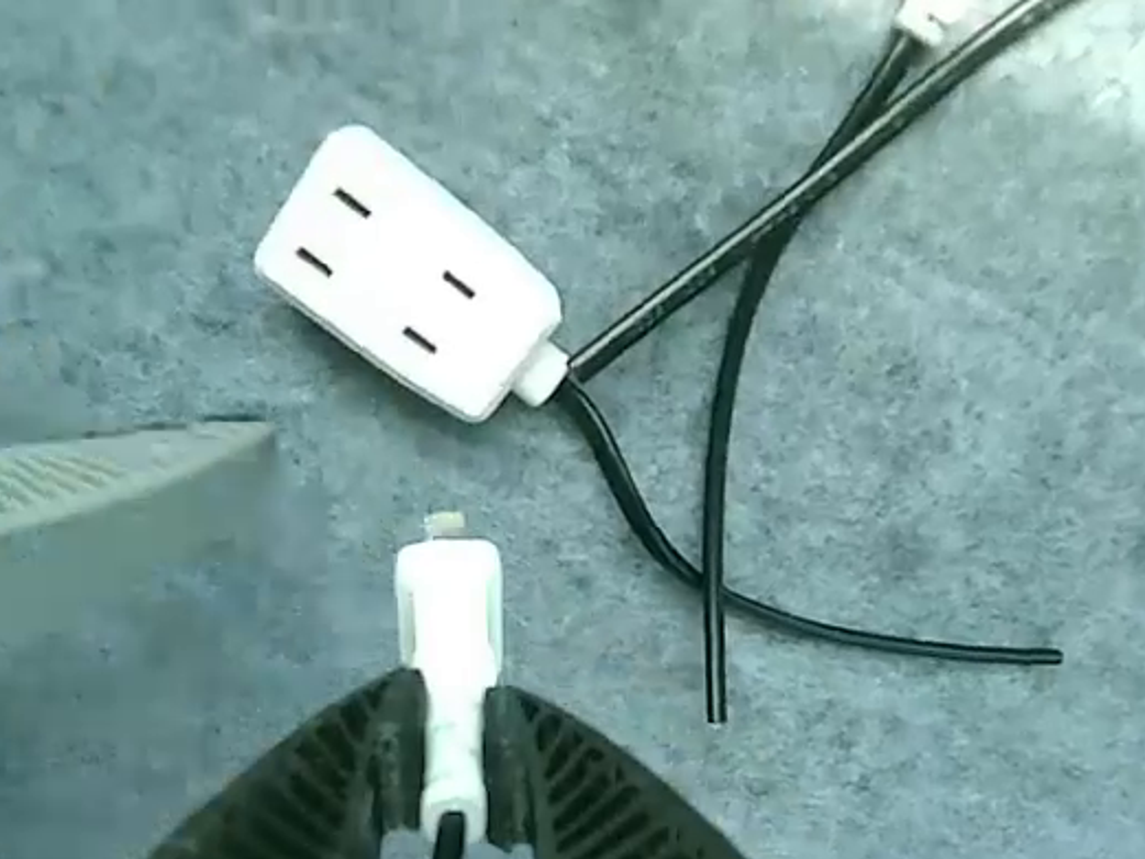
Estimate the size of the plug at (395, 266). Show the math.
Physical size ≈ 5.7 cm
Edge pixels: (295, 188), (553, 389)
Size in the image = √((553 - 295)² + (389 - 188)²) = 327 px
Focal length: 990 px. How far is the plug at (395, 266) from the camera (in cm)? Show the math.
Depth = focal length × physical size / size in the image = 990 × 5.7 / 327 = 17.3 cm
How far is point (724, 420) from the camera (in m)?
0.192
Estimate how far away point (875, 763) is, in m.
0.222
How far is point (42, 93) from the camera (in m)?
0.178
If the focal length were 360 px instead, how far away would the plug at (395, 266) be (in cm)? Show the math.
Depth = focal length × physical size / size in the image = 360 × 5.7 / 327 = 6.3 cm
